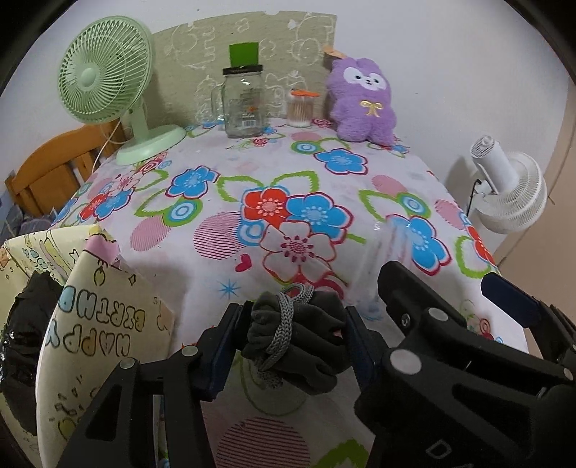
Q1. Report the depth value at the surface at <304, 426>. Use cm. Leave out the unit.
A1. 10.6

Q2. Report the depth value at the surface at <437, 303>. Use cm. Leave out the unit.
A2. 6.2

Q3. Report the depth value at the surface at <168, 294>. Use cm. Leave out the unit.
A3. 16.3

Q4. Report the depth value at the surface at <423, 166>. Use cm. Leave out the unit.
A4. 33.3

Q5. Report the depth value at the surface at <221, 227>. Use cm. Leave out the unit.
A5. 21.3

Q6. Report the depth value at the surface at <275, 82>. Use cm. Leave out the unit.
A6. 40.0

